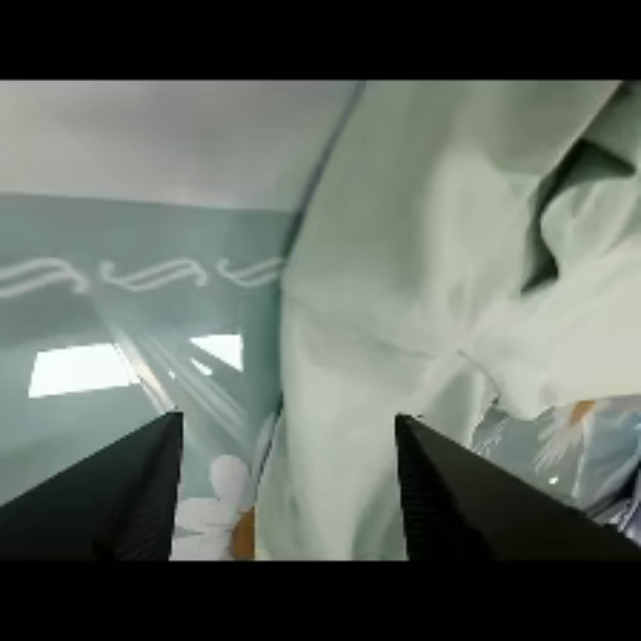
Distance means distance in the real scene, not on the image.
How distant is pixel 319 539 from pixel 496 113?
184 mm

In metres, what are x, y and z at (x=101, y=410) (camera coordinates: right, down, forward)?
(-0.052, 0.021, 0.182)

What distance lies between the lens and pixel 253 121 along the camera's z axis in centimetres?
16.8

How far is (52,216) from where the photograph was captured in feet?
0.478

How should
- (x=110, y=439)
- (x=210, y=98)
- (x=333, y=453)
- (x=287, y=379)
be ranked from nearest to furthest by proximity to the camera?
1. (x=210, y=98)
2. (x=110, y=439)
3. (x=287, y=379)
4. (x=333, y=453)

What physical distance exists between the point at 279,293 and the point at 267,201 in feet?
0.105

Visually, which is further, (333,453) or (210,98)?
(333,453)

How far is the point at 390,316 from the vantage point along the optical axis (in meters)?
0.241

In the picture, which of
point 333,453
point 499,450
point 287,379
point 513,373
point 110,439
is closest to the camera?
point 110,439

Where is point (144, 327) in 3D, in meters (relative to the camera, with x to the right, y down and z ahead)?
(-0.040, -0.001, 0.178)

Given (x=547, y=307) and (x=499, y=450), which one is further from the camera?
(x=499, y=450)

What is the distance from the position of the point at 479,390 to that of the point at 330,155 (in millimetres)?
165

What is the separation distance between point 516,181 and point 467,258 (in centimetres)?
3.4

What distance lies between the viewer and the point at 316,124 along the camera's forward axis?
18.1 cm

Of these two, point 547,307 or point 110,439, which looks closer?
point 110,439

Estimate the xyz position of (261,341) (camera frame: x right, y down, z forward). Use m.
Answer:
(-0.011, 0.003, 0.211)

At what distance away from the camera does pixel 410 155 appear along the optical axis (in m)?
0.213

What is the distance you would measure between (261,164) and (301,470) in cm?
13.0

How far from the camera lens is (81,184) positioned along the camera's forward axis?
146 mm

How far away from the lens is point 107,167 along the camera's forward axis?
0.486 feet

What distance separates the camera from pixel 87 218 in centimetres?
15.1

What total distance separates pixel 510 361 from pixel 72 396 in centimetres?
21.8

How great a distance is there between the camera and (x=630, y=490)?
750mm
